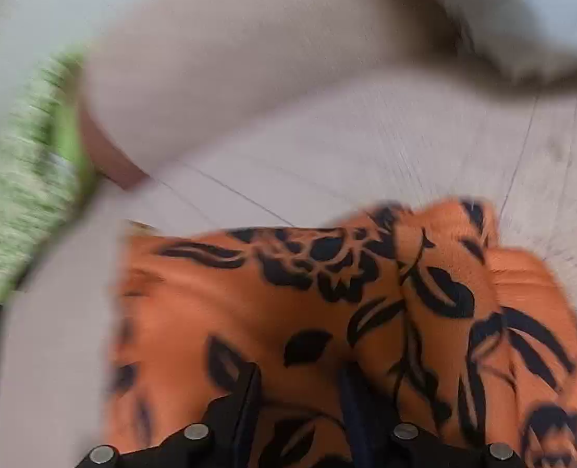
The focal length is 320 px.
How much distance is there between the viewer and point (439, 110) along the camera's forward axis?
0.223 meters

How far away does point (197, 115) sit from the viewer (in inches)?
13.85

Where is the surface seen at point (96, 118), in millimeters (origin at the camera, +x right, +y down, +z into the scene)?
(-265, -171, 367)

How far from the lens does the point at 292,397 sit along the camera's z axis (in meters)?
0.105

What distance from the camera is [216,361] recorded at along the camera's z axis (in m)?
0.121

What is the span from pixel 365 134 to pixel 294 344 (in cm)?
19.1

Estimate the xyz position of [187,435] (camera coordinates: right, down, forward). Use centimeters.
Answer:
(-2.6, 4.9, 6.5)

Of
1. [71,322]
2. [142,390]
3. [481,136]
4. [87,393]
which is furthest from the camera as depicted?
[71,322]

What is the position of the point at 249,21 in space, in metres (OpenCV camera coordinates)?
(-0.040, -0.223, 0.276)

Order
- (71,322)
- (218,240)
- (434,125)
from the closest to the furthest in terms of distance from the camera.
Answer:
1. (218,240)
2. (434,125)
3. (71,322)

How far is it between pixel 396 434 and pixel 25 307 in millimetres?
726

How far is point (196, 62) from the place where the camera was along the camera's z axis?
0.310 meters

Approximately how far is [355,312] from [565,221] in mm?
139

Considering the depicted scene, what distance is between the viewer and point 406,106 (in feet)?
0.803

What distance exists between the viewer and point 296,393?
106mm

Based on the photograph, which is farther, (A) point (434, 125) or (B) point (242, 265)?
(A) point (434, 125)

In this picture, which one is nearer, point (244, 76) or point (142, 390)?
point (142, 390)

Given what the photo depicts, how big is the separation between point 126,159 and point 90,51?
17.8cm

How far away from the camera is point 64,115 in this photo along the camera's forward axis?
1.430 ft

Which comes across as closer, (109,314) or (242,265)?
(242,265)

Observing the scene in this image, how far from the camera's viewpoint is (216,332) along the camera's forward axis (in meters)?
0.127

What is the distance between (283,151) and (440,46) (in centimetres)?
19.9

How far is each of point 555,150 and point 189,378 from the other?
252 millimetres
